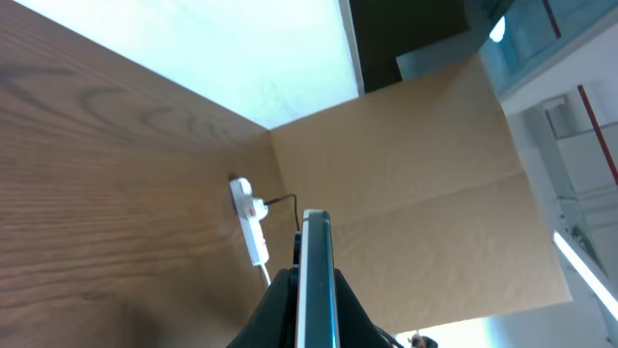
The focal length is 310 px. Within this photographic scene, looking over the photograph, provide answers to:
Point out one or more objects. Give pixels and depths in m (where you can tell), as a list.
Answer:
- brown cardboard wall (415, 184): 1.048 m
- phone (316, 246)

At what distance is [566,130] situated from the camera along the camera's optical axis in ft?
8.79

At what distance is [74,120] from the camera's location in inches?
15.19

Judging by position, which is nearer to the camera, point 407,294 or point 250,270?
point 250,270

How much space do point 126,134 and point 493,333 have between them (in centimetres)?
364.6

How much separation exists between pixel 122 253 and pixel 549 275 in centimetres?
111.9

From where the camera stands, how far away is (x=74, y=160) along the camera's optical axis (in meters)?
0.37

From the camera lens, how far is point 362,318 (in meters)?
0.06

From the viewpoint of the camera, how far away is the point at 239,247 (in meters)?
0.70

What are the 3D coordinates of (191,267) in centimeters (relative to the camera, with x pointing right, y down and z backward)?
(-19.9, 15.4, -51.8)

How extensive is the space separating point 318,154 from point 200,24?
69.3cm

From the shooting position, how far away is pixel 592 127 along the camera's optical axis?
8.153 feet

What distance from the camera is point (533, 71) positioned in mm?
2270

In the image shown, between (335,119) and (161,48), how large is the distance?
0.69 metres

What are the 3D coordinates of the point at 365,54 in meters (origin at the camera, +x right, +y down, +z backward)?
(0.170, -0.379, -0.989)

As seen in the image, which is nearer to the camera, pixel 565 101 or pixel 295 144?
pixel 295 144

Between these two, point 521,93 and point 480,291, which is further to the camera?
point 521,93

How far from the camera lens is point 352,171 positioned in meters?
1.10
